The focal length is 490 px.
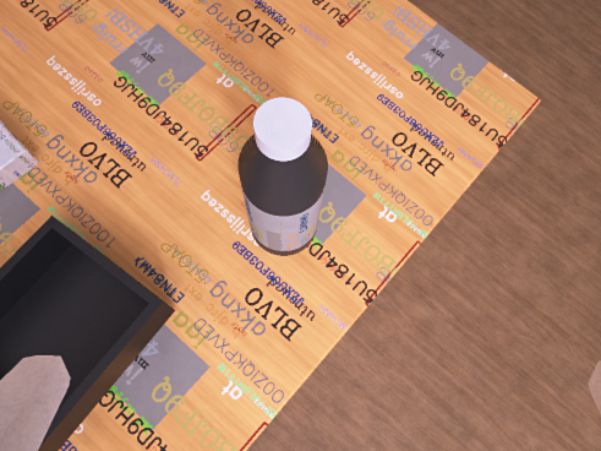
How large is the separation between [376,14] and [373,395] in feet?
3.051

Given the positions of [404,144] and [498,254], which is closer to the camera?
[404,144]

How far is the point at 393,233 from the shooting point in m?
0.406

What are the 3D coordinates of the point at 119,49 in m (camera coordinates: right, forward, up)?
(-0.163, 0.454, 0.158)

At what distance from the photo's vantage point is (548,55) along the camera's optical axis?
4.913ft

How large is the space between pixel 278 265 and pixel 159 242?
0.098 m

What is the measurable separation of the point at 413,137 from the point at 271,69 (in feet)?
0.471

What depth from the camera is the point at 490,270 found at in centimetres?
127.3

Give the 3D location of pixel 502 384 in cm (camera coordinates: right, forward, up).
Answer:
(50.6, 118.0, -39.7)

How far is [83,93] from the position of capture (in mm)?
439

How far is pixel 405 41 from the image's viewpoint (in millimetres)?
468

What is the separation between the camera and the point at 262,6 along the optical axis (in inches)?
18.69

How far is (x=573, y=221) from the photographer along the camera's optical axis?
52.18 inches

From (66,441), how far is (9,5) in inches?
15.17

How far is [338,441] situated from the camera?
1.128 meters
